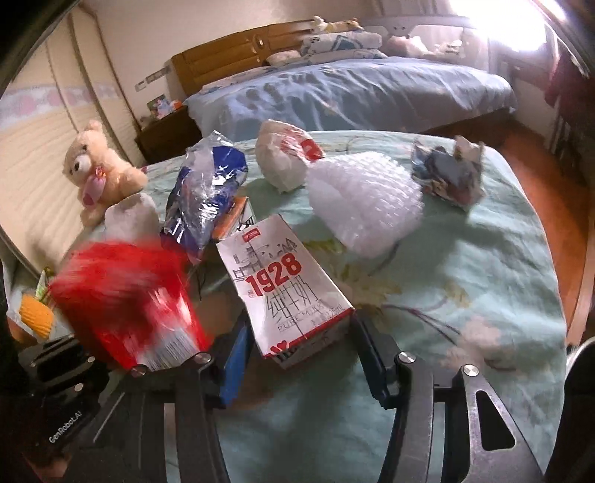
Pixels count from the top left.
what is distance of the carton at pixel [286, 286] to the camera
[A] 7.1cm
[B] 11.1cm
[B] 11.1cm
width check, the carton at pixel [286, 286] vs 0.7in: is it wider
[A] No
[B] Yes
[B] Yes
